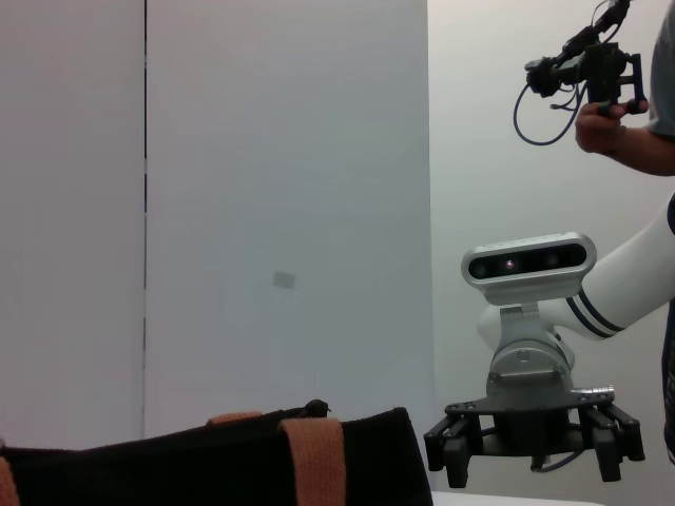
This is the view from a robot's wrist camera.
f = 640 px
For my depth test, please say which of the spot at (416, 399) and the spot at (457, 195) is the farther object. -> spot at (457, 195)
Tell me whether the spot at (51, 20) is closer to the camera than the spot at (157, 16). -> Yes.
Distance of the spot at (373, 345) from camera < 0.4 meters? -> No.
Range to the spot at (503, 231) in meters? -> 1.778
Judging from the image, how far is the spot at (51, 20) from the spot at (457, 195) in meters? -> 1.248
